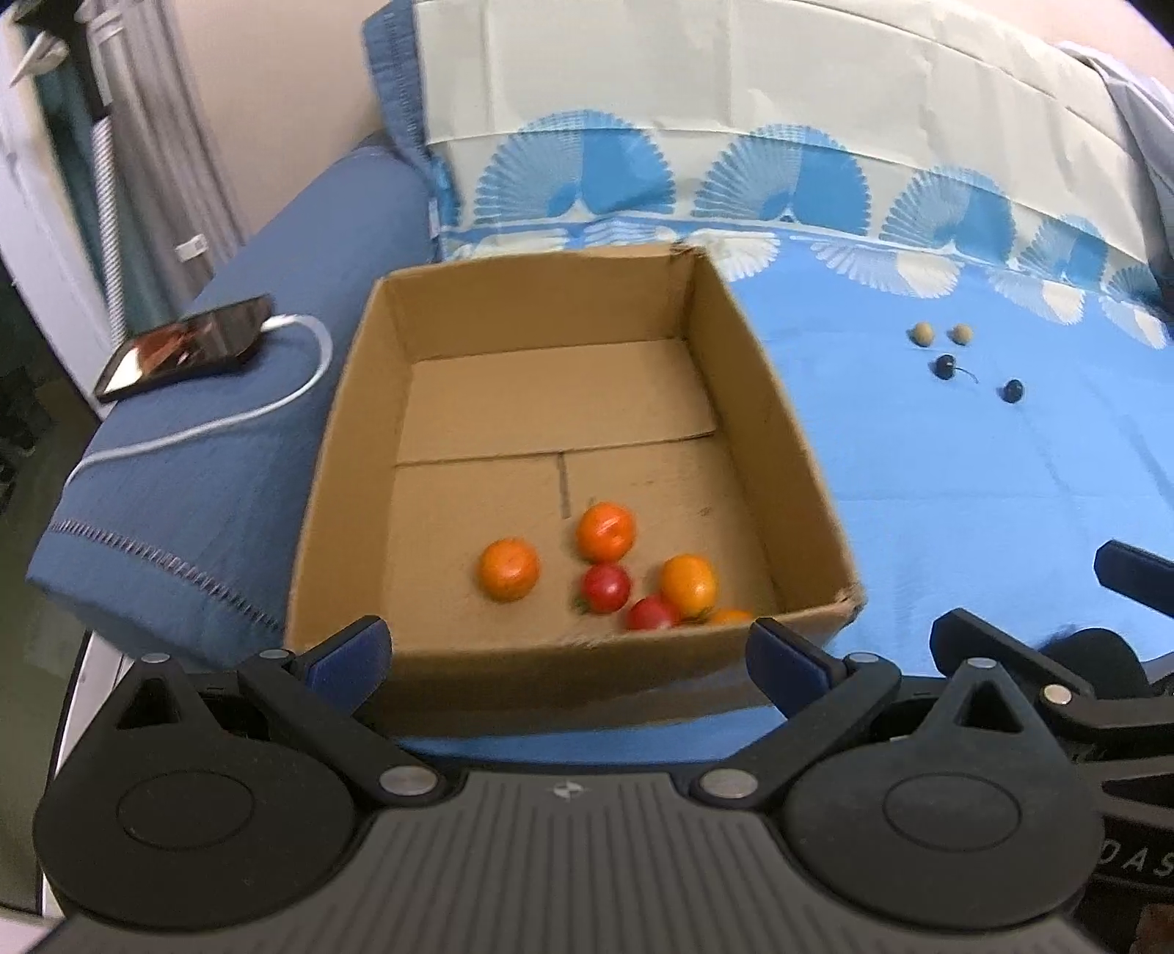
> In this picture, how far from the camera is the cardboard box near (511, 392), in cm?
~47.7 centimetres
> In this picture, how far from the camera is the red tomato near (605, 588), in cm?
~33.2 centimetres
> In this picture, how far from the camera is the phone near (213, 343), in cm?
~32.3 centimetres
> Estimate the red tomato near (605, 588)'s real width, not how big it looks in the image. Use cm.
~3.1 centimetres
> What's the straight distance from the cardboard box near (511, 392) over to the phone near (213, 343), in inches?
~10.2 inches
